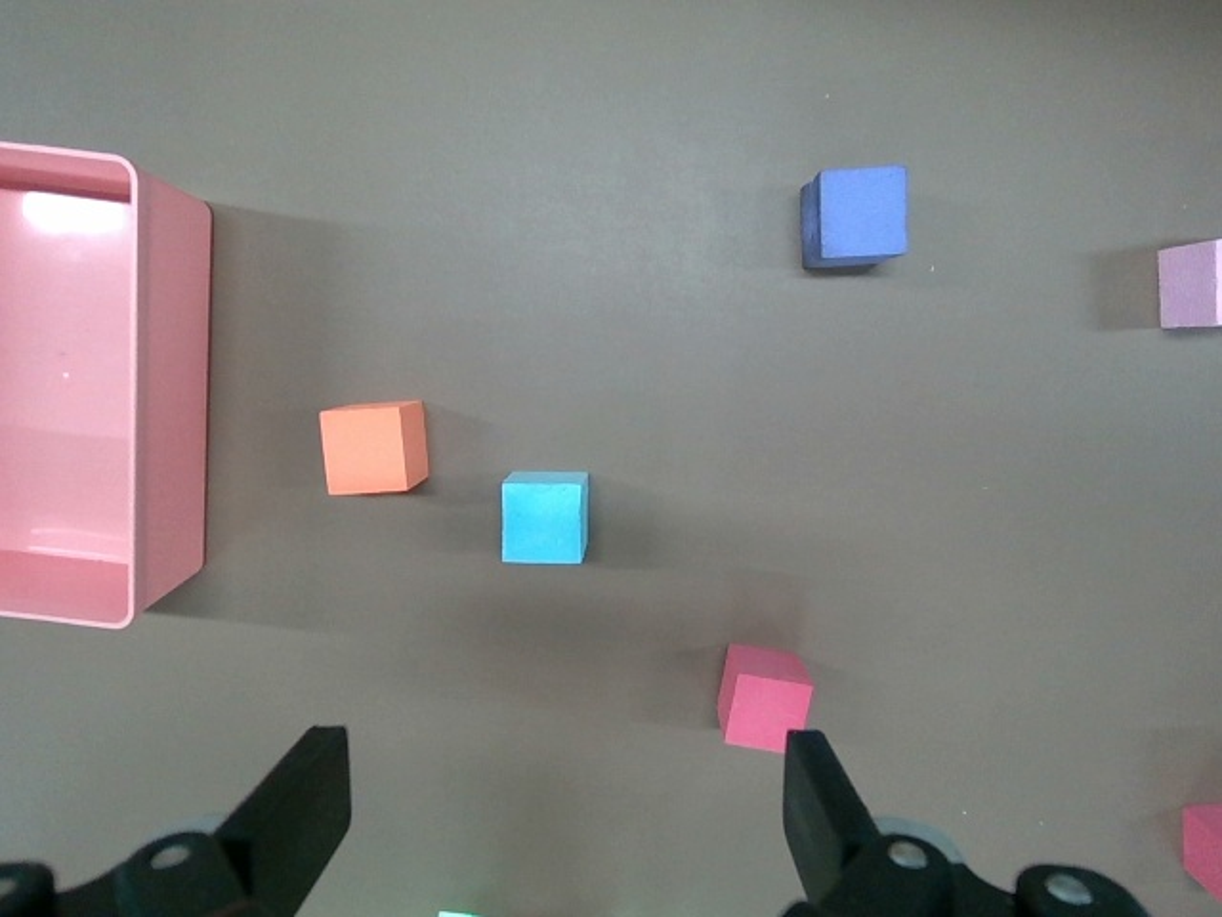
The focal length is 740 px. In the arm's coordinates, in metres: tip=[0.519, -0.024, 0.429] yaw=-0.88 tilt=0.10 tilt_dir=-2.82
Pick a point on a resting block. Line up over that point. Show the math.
Resting block: at (854, 209)
Spot straight below the gripper: (624, 443)
Gap right in the picture ~ 0.162 m
Gap up in the picture ~ 0.169 m
Picture right, in the arm's axes = (cos(yaw), sin(yaw)) = (cos(-0.88), sin(-0.88)) = (0.637, -0.771)
Picture up, in the arm's axes = (-sin(yaw), cos(yaw)) = (0.771, 0.637)
Move = gap right * picture right + gap up * picture up = 0.162 * (0.637, -0.771) + 0.169 * (0.771, 0.637) = (0.233, -0.017) m
Goal = tip + move = (0.519, -0.024) + (0.233, -0.017) = (0.752, -0.041) m
Distance to move = sqrt(0.233**2 + (-0.017)**2) = 0.234 m
Lined up to begin with (within 0.02 m)? 0.234 >= 0.02, so no
